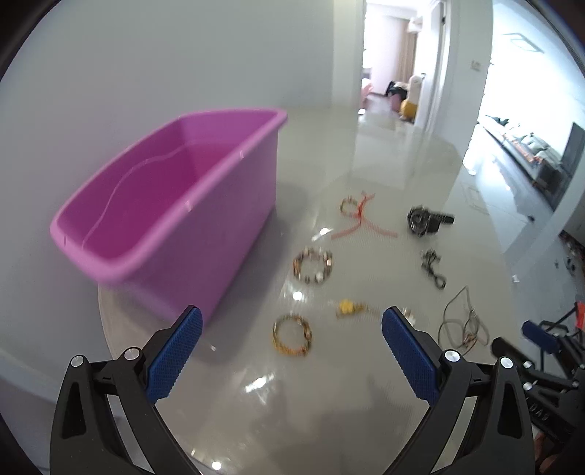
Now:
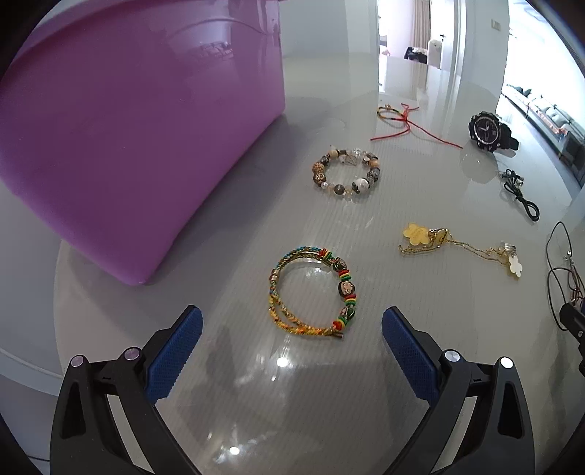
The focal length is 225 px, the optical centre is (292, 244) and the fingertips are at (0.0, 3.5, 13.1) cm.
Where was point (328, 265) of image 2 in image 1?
[299, 323]
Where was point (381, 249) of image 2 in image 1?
[327, 315]
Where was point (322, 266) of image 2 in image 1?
[296, 323]
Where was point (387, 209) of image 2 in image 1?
[333, 292]
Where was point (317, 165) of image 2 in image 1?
[295, 262]
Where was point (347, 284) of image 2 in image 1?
[308, 332]
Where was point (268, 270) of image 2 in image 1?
[271, 324]
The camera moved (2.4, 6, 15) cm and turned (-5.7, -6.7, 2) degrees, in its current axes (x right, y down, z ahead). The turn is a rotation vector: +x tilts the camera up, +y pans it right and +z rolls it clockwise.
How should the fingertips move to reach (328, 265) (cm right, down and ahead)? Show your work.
Match in image 1: (299, 323)
Lens distortion: too large to triangulate
Depth by eye ≈ 13.8 cm
Right of the camera = (x - centre x) × depth / focal length = (328 - 292) × 13.8 / 225 = 2.2 cm
Down from the camera = (y - centre y) × depth / focal length = (265 - 244) × 13.8 / 225 = 1.3 cm
Offset = (right, down, depth) - fingertips = (2.2, 1.3, 13.8) - (0.0, 3.5, 13.1) = (2.2, -2.2, 0.7) cm
Between the fingers? no
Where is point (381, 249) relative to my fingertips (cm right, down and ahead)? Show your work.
Match in image 1: (327, 315)
Lens distortion: too large to triangulate
Depth by eye ≈ 14.1 cm
Right of the camera ≈ 5.9 cm
Down from the camera ≈ 0.3 cm
Offset = (right, down, depth) - fingertips = (5.9, 0.3, 14.1) - (0.0, 3.5, 13.1) = (5.9, -3.2, 1.0) cm
Between the fingers? no
